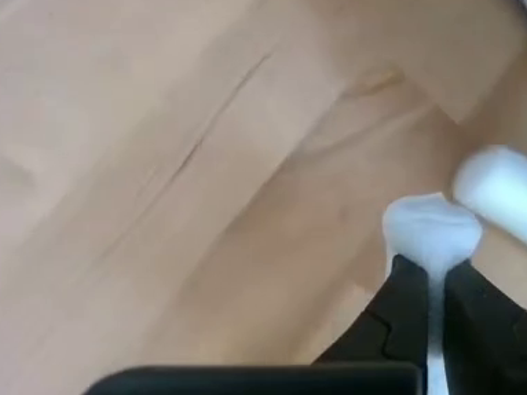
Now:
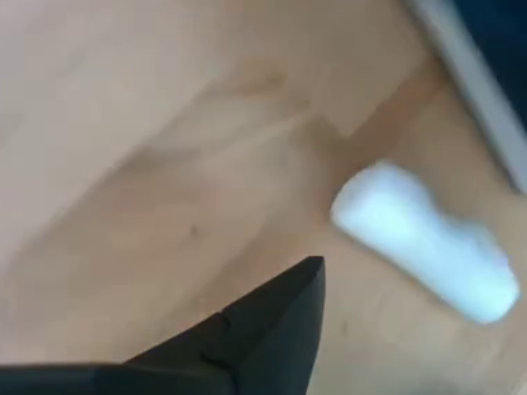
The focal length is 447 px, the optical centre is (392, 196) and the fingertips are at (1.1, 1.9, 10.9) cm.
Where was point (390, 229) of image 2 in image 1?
[509, 203]
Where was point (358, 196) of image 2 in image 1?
[479, 177]
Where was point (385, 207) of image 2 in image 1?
[505, 185]
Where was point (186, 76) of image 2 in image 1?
[324, 84]
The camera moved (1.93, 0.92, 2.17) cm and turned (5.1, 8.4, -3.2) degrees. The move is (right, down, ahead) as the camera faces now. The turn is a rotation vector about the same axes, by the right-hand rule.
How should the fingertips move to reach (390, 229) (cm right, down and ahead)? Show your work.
Same point in image 1: (509, 203)
Lens distortion: small
With the camera's turn undone = (509, 203) rotated by (-5.1, -8.4, 3.2) degrees = (440, 247)
Shift in x = 440 − 390 = 50 px
Pixels from centre = 440 − 392 = 48 px
Depth = (focal length × move right − pixels from centre × move ahead) / shift = (447 × 1.93 − 48 × 2.17) / 50 = (862.71 − 104.16) / 50 = 758.55 / 50 = 15.2 cm
Right of the camera = (x − centre x) × depth / focal length = (390 − 392) × 15.2 / 447 = -0.1 cm
Down from the camera = (y − centre y) × depth / focal length = (229 − 196) × 15.2 / 447 = 1.1 cm
From the fingertips = (right, down, depth) − fingertips = (-0.1, 1.1, 15.2) − (1.1, 1.9, 10.9) = (-1.2, -0.8, 4.3) cm
Between the fingers? no
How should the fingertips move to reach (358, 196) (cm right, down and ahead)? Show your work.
Same point in image 1: (479, 177)
Lens distortion: small
With the camera's turn undone = (479, 177) rotated by (-5.1, -8.4, 3.2) degrees = (412, 220)
Shift in x = 412 − 358 = 54 px
Pixels from centre = 412 − 392 = 20 px
Depth = (focal length × move right − pixels from centre × move ahead) / shift = (447 × 1.93 − 20 × 2.17) / 54 = (862.71 − 43.4) / 54 = 819.31 / 54 = 15.2 cm
Right of the camera = (x − centre x) × depth / focal length = (358 − 392) × 15.2 / 447 = -1.2 cm
Down from the camera = (y − centre y) × depth / focal length = (196 − 196) × 15.2 / 447 = 0.0 cm
From the fingertips = (right, down, depth) − fingertips = (-1.2, 0.0, 15.2) − (1.1, 1.9, 10.9) = (-2.3, -1.9, 4.3) cm
Between the fingers? no
